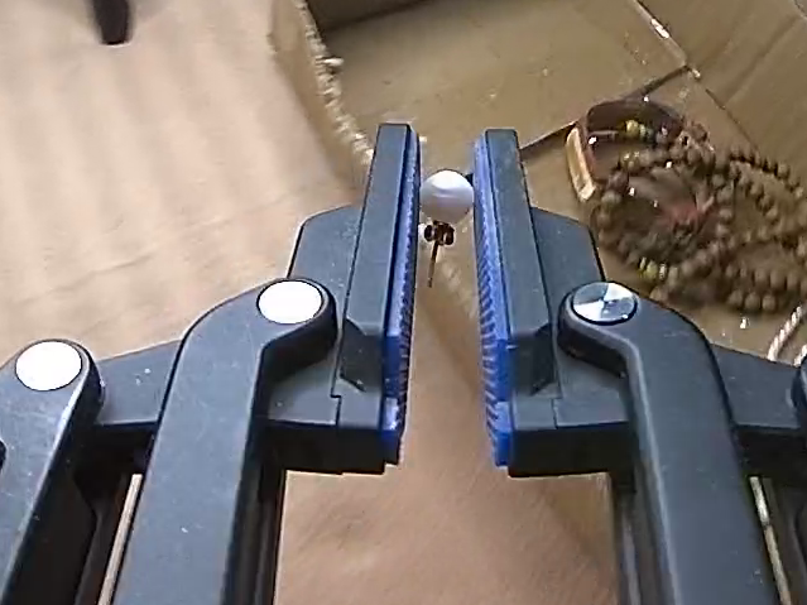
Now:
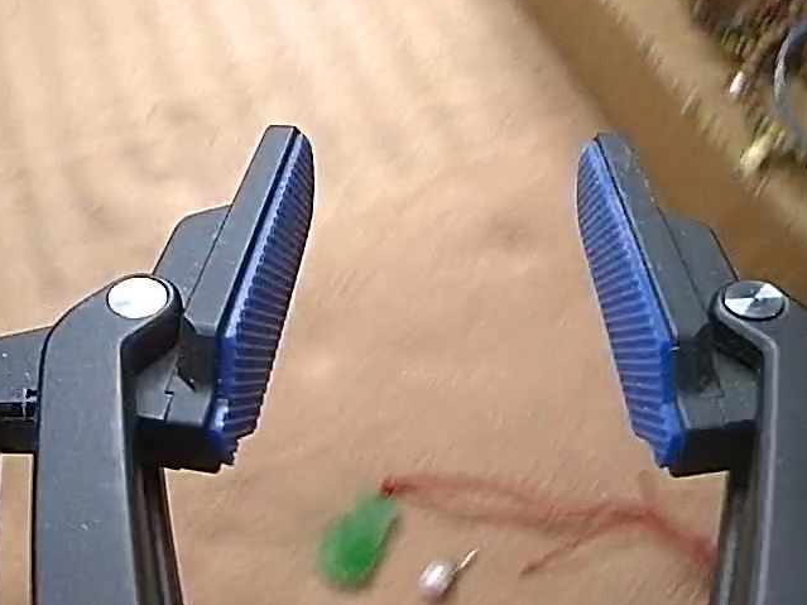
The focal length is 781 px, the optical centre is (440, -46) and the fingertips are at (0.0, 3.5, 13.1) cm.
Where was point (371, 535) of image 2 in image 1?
out of view
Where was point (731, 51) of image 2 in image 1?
[644, 275]
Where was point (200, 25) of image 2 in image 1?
out of view
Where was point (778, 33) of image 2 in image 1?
[703, 254]
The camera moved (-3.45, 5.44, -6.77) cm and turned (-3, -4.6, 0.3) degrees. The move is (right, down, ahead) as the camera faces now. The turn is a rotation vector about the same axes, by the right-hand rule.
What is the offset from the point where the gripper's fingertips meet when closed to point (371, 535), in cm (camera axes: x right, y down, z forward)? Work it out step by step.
In image 1: out of view, so can't triangulate
Estimated depth ≈ 17.5 cm
Right of the camera ≈ -2.0 cm
Down from the camera ≈ 16.5 cm
From the fingertips = (right, down, depth) − fingertips = (-2.0, 16.5, 17.5) − (0.0, 3.5, 13.1) = (-2.0, 13.0, 4.4) cm
Is that point where the fingertips would close? no
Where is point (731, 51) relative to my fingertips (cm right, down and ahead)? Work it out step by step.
In image 1: (644, 275)
Lens distortion: too large to triangulate
Estimated depth ≈ 30.7 cm
Right of the camera ≈ 12.1 cm
Down from the camera ≈ 4.0 cm
From the fingertips = (right, down, depth) − fingertips = (12.1, 4.0, 30.7) − (0.0, 3.5, 13.1) = (12.1, 0.5, 17.6) cm
Is that point where the fingertips would close? no
